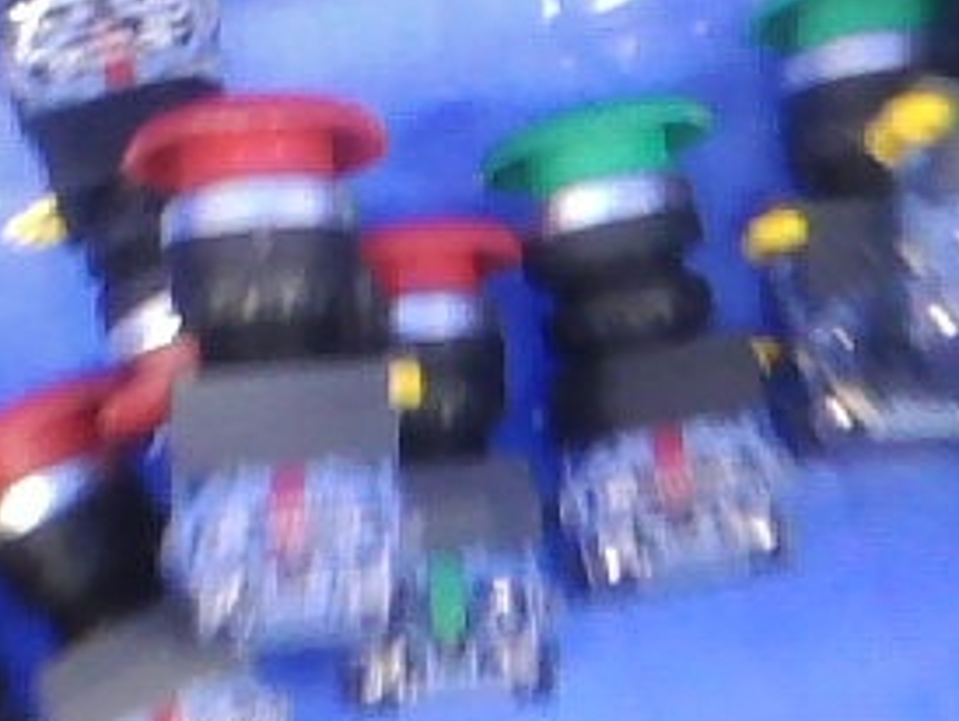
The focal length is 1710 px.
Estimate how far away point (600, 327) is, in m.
0.273
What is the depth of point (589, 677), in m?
0.293
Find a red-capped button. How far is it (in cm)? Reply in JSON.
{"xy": [222, 138], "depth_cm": 24.8}
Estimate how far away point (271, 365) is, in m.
0.250
